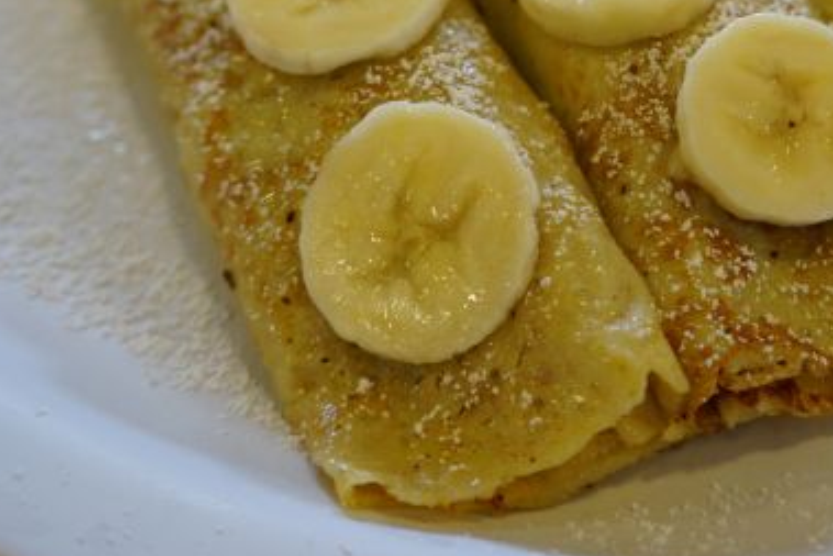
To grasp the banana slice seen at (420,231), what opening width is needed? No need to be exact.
Somewhere near 3 cm.
